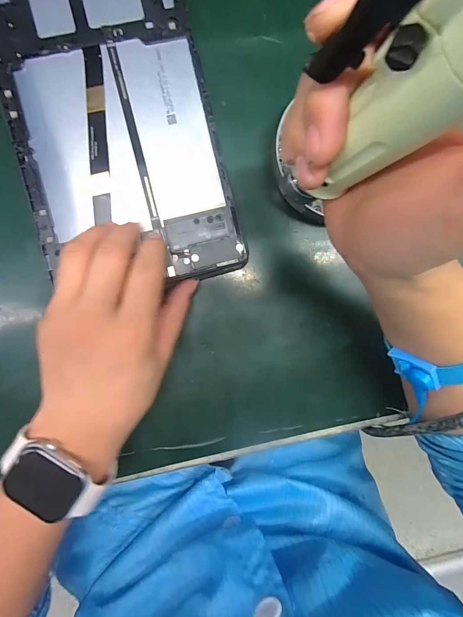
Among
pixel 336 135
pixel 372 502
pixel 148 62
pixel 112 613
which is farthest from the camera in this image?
pixel 372 502

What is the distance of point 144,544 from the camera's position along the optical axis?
0.310m

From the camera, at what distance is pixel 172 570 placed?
274mm

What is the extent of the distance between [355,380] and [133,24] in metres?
0.339

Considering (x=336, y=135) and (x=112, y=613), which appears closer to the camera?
(x=336, y=135)

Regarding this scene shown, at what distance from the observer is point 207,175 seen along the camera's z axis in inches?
9.85

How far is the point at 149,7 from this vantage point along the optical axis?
23.4 cm

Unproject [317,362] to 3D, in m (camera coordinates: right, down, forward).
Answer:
(0.075, 0.047, 0.292)

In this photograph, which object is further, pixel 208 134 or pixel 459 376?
pixel 208 134

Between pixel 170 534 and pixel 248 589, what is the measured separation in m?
0.101

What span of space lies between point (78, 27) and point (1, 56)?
0.196 feet

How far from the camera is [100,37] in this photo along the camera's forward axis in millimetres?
231

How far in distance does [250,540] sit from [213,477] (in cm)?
6.4

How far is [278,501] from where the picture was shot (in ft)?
1.059

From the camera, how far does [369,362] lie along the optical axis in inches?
11.62

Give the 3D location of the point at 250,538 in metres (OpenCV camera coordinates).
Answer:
(0.015, 0.186, 0.269)

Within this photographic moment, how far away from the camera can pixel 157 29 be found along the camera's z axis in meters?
0.236

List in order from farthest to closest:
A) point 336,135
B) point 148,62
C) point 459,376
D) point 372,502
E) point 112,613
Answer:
point 372,502, point 112,613, point 148,62, point 459,376, point 336,135

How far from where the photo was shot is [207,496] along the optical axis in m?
0.316

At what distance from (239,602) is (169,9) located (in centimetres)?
43.0

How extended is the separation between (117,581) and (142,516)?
53 mm

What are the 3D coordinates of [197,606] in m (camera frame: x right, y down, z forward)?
(-0.024, 0.209, 0.233)

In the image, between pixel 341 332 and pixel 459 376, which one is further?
pixel 341 332
